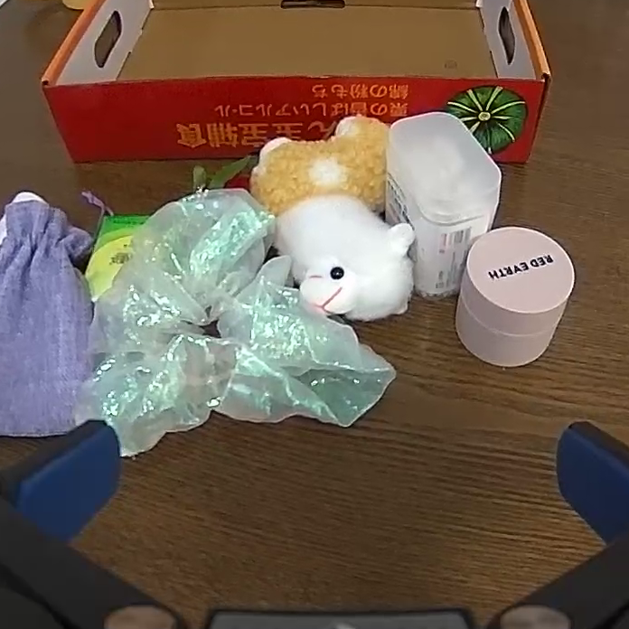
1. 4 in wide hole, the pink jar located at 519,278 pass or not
yes
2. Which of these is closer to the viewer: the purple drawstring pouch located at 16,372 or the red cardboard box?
the purple drawstring pouch
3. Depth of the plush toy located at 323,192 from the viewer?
14.2 in
